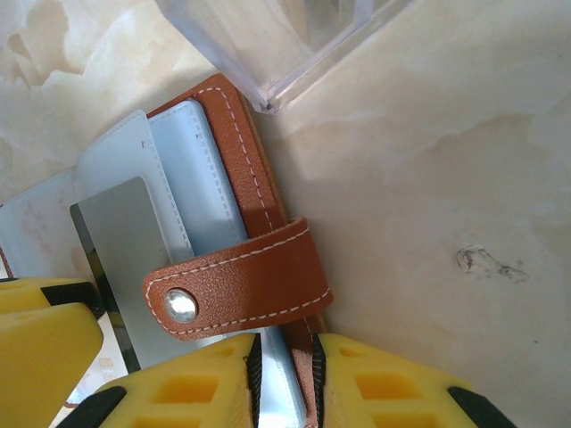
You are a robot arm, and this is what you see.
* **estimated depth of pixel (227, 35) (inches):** 3.6
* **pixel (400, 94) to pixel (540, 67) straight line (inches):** 1.0
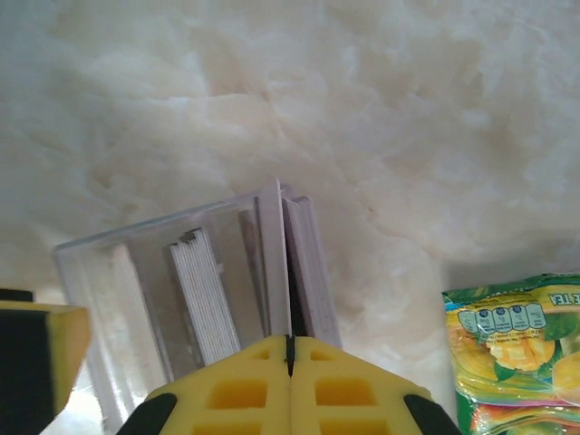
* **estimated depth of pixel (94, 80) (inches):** 7.4
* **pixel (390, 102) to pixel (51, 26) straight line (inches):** 7.4
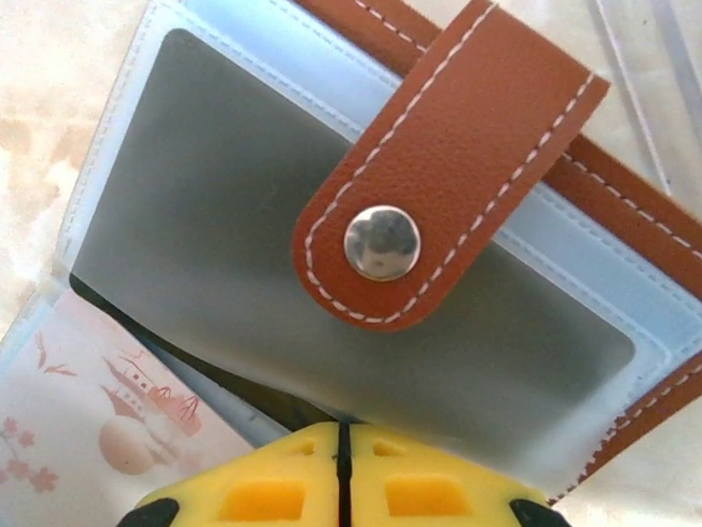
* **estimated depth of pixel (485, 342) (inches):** 3.0
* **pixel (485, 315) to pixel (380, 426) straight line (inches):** 1.1
